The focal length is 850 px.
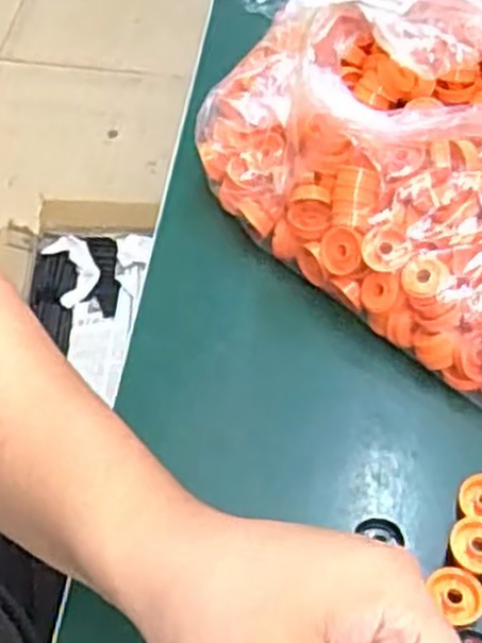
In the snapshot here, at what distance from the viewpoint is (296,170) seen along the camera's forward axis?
1.529 ft

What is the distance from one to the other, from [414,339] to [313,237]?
81mm

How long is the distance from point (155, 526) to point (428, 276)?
0.214 metres

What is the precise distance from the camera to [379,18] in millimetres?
458

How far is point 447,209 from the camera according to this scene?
42.8 centimetres

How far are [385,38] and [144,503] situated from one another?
29.1 centimetres

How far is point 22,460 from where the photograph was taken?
305mm

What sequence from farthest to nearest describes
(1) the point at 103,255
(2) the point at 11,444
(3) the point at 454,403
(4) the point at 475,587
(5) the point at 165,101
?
(5) the point at 165,101, (1) the point at 103,255, (3) the point at 454,403, (4) the point at 475,587, (2) the point at 11,444

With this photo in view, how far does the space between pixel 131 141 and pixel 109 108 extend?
8.0 cm

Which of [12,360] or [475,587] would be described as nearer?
[12,360]

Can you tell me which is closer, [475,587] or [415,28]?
[475,587]

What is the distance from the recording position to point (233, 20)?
63.3 cm

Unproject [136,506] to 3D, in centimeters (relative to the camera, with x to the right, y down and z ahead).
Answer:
(-3.5, 6.2, 28.8)

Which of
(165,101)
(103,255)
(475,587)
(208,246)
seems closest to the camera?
(475,587)

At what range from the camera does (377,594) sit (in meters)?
0.259

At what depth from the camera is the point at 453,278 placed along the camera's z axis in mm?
427

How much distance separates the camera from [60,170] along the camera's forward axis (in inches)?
67.43

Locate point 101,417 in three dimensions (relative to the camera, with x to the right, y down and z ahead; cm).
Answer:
(-5.1, 3.5, 31.9)

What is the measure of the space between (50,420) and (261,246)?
0.214m

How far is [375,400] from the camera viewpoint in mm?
446

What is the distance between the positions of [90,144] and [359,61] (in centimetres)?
125.6

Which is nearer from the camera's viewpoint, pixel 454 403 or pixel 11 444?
pixel 11 444

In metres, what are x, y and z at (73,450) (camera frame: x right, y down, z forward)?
(-0.058, 0.045, 0.304)
